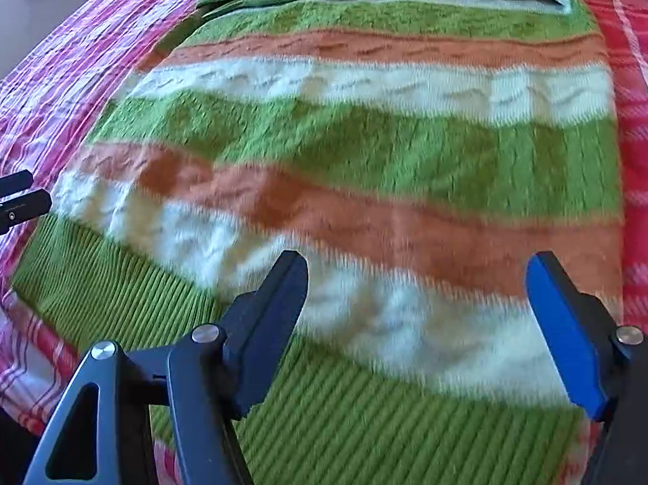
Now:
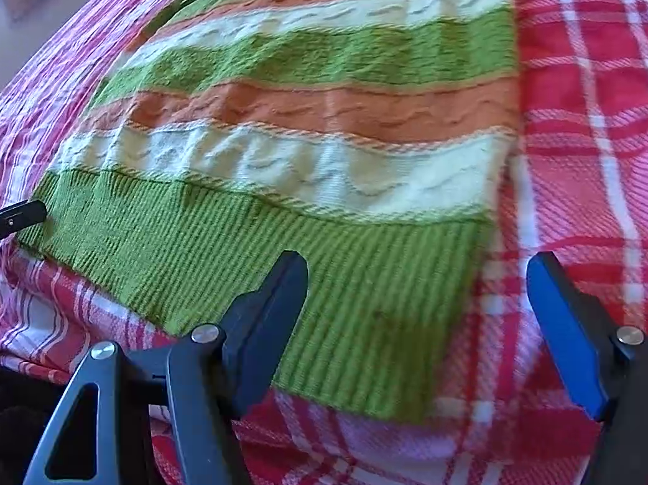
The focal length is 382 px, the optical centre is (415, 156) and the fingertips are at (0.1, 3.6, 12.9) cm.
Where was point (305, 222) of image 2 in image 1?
[370, 379]
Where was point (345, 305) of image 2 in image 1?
out of view
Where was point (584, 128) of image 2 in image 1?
out of view
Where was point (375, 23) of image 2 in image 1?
[452, 111]
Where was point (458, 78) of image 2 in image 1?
[554, 214]
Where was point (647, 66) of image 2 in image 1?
out of view
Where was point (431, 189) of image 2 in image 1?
[523, 362]
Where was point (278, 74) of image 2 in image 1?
[328, 164]
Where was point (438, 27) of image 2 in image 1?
[530, 133]
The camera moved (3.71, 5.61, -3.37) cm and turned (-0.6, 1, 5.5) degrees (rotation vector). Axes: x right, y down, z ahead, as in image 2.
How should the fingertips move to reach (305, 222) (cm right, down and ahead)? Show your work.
Same point in image 1: (370, 379)
Lens distortion: too large to triangulate
Estimated depth ≈ 16.0 cm
Right of the camera ≈ -4.8 cm
Down from the camera ≈ 2.9 cm
From the fingertips = (right, down, depth) - fingertips = (-4.8, 2.9, 16.0) - (0.1, 3.6, 12.9) = (-4.9, -0.7, 3.1) cm
Is that point where the fingertips would close? no
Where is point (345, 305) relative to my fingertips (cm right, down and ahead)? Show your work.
Same point in image 1: out of view, so can't triangulate
Estimated depth ≈ 12.6 cm
Right of the camera ≈ -2.5 cm
Down from the camera ≈ 5.3 cm
From the fingertips = (right, down, depth) - fingertips = (-2.5, 5.3, 12.6) - (0.1, 3.6, 12.9) = (-2.6, 1.7, -0.3) cm
Is that point where the fingertips would close? maybe
